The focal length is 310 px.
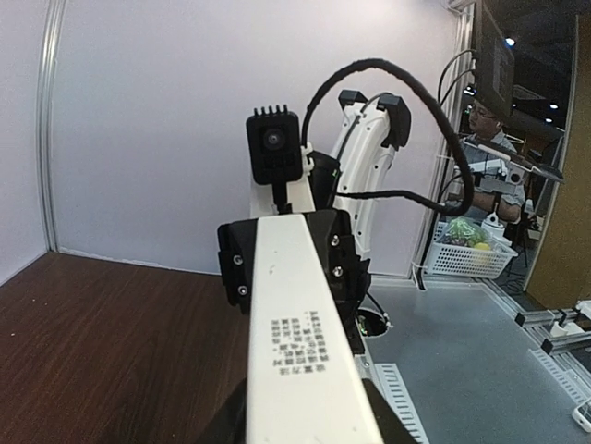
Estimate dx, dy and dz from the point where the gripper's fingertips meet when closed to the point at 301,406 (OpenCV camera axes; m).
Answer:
(-0.002, -0.012, -0.028)

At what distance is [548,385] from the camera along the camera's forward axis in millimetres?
409

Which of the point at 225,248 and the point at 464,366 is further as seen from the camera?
the point at 464,366

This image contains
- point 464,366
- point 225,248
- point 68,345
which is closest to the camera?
point 225,248

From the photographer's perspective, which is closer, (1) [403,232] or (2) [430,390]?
(2) [430,390]

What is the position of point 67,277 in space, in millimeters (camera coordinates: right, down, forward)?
(-530, 105, 557)

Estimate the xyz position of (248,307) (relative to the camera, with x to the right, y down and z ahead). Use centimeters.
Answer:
(-3.7, 5.1, 20.2)

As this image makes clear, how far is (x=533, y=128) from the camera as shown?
3980mm

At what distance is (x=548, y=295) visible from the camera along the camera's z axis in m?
2.21

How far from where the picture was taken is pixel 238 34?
583 millimetres

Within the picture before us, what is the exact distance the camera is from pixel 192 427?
316 mm

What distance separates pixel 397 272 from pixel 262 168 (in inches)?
26.54

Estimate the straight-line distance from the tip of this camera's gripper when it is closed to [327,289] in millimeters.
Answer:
37

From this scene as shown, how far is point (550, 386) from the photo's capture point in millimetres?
406

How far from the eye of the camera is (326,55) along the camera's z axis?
60.7cm

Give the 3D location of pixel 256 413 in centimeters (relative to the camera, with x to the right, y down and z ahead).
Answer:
(-1.1, 4.2, 6.3)

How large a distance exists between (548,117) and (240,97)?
18.414ft

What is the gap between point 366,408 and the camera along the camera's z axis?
0.209ft

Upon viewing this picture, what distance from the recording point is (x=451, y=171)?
688 millimetres

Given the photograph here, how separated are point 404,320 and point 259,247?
54.4cm

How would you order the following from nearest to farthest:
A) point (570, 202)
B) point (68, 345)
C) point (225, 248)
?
point (225, 248), point (68, 345), point (570, 202)

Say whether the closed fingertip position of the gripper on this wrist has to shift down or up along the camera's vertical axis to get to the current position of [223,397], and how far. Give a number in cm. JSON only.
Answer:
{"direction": "down", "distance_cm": 17.3}

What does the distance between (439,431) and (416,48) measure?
2.445 ft

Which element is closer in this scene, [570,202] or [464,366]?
[464,366]

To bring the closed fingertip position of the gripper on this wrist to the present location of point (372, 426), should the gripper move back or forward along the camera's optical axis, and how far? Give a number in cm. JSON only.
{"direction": "back", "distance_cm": 3.4}

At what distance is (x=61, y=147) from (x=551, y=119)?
6.09 m

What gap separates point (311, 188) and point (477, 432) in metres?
0.41
